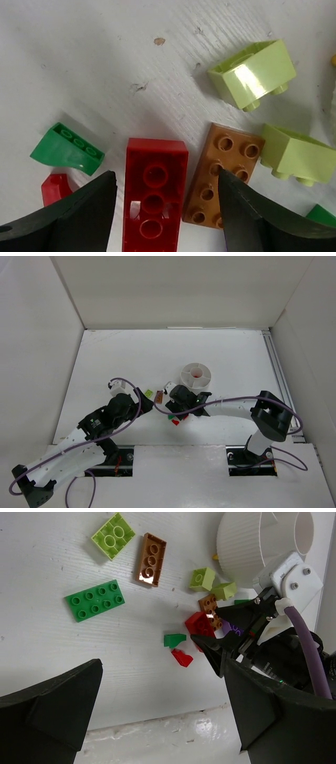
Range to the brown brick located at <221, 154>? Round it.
The distance from the camera to the brown brick located at <221, 154> is 0.16 m.
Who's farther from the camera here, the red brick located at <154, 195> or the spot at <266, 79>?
Of the red brick located at <154, 195> and the spot at <266, 79>, the camera is farther from the red brick located at <154, 195>.
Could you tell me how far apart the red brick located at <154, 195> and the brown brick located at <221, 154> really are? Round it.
The direct distance between the red brick located at <154, 195> and the brown brick located at <221, 154> works out to 0.04 m.
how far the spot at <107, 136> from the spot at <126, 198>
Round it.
A straight line from the spot at <107, 136> to the spot at <126, 198> would be 0.04 m long.
